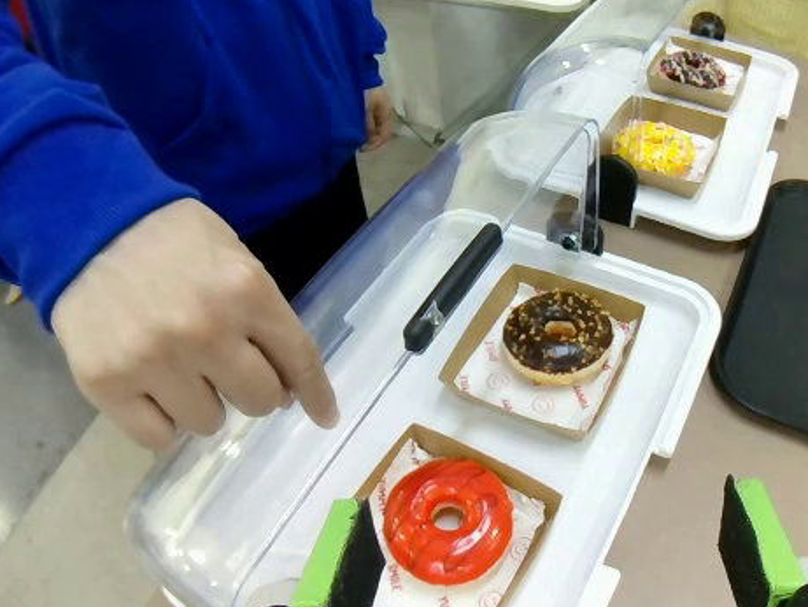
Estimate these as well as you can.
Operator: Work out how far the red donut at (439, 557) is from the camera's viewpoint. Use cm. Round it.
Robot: 40 cm, roughly.
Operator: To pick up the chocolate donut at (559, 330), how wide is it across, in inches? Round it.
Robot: 4 in
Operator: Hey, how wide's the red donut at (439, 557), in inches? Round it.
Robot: I'd estimate 3 in.
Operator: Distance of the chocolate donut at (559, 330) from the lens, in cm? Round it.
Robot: 53 cm.
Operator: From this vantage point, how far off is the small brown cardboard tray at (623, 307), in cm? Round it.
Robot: It's roughly 56 cm from the lens.
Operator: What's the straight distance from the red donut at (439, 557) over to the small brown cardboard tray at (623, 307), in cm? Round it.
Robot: The distance is about 27 cm.
